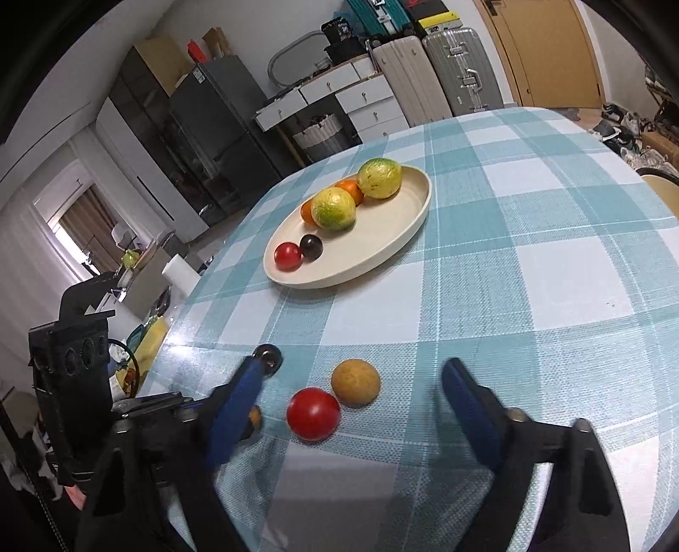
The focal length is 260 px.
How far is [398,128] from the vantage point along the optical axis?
4.753ft

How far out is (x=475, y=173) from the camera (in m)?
0.252

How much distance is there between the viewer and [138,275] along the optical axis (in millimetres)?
950

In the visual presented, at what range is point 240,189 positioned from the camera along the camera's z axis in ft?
6.923

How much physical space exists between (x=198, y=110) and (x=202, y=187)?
0.961 m

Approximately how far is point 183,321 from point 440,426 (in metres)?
0.422

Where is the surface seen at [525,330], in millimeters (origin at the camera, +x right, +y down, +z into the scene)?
(102, 21, 127)

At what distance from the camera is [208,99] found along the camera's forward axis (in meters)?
1.380

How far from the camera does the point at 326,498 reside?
11.7cm

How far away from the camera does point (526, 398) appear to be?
0.343 ft

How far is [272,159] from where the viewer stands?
1.830 m

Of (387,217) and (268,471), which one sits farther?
(387,217)

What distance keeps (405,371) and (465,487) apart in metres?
0.079

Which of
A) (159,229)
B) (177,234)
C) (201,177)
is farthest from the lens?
(177,234)

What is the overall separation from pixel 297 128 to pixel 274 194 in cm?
178.6

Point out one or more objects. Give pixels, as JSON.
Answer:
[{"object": "held yellow-brown fruit", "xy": [255, 418]}]

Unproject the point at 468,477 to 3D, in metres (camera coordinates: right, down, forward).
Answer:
(0.057, 0.089, 0.094)

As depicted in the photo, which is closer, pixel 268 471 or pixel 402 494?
pixel 402 494
